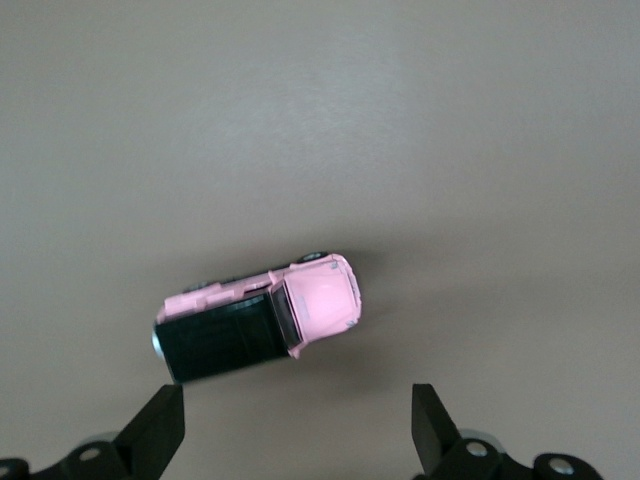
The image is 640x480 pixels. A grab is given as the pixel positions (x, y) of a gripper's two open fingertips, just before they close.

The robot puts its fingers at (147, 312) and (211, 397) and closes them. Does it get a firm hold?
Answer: No

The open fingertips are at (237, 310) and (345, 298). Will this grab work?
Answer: No

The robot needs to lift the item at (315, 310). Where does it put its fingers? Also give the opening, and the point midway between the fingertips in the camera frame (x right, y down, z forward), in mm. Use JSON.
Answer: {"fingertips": [[237, 262], [289, 362]], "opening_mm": 76, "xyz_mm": [-38, 46, 254]}

